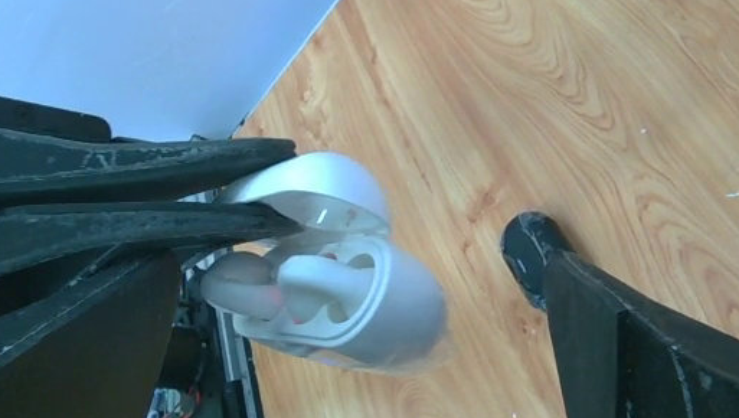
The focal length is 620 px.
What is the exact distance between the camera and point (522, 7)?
45.0cm

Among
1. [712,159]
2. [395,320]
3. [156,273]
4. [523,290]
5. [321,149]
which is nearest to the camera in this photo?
[395,320]

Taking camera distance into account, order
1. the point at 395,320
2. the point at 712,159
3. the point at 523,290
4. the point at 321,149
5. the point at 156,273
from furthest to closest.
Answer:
the point at 321,149 > the point at 523,290 > the point at 712,159 > the point at 156,273 > the point at 395,320

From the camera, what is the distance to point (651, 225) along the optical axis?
33.8 centimetres

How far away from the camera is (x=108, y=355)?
4.44 inches

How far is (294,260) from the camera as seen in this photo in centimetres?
12.9

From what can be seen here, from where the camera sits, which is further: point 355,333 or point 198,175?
point 198,175

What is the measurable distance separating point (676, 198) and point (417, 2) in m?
0.30

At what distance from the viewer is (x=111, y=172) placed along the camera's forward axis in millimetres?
132

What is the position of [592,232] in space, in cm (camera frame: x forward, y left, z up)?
(36.4, -13.2, -1.4)

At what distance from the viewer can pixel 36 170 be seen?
131mm

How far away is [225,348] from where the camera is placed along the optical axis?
2.071ft

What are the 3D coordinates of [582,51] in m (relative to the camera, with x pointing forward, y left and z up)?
(0.400, -0.140, 0.104)

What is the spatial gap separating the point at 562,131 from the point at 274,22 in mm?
444

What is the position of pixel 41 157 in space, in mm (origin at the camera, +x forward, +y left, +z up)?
(132, 70, 11)

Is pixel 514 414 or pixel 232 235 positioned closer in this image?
pixel 232 235

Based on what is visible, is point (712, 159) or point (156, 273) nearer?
point (156, 273)

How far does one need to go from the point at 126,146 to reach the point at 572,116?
320 mm

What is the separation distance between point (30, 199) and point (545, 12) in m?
0.39

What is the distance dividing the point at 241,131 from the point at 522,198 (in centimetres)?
42.4

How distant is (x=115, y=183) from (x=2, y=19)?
641 millimetres

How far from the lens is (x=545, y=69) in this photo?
0.42 metres

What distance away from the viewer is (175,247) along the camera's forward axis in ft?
0.46
